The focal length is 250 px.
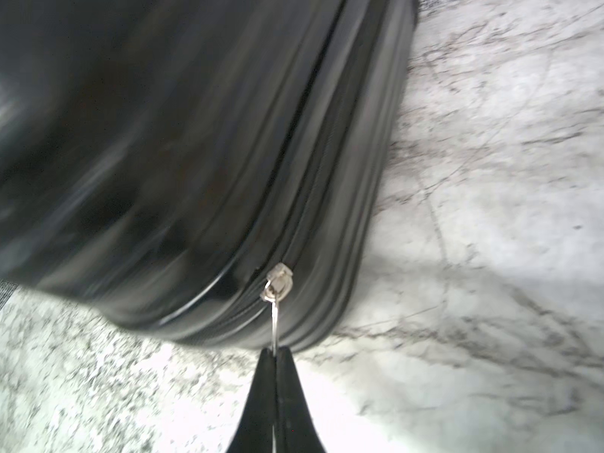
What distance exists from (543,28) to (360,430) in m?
0.35

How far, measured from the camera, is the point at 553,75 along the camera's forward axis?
223mm

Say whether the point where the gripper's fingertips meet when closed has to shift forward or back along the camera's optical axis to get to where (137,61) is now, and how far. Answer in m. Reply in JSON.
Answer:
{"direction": "back", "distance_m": 0.042}

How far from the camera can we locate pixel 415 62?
300mm

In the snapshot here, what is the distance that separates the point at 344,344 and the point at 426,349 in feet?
0.17

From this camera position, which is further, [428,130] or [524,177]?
[428,130]

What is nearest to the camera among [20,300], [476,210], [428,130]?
[476,210]

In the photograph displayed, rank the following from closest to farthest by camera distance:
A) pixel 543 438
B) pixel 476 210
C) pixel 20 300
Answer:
pixel 543 438
pixel 476 210
pixel 20 300

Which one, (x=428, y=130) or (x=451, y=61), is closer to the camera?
(x=428, y=130)

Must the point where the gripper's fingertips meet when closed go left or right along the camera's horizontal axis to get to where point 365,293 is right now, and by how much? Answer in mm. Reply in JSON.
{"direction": "right", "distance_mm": 57}

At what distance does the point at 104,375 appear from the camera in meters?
0.28

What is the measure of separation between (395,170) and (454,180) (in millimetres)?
47

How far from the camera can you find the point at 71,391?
11.29 inches

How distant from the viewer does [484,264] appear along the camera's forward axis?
0.18 meters

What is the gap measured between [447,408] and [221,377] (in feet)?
0.55

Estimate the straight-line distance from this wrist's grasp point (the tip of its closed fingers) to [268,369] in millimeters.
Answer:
16

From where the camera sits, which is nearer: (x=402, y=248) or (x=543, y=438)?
(x=543, y=438)

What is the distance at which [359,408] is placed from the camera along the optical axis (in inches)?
6.70

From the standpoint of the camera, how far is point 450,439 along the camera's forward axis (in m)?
0.15

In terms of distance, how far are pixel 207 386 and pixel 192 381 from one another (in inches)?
0.72

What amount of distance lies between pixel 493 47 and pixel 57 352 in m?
0.63

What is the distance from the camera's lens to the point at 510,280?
0.17m

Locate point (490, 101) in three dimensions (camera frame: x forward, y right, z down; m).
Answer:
(0.236, 0.162, -0.102)

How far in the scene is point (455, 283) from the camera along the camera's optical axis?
18.2 centimetres

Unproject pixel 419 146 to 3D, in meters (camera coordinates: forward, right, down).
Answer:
(0.245, 0.107, -0.069)

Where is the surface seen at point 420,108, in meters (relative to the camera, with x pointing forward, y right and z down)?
(0.265, 0.117, -0.110)

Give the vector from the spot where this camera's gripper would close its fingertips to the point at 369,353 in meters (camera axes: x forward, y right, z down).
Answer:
(0.086, 0.055, 0.033)
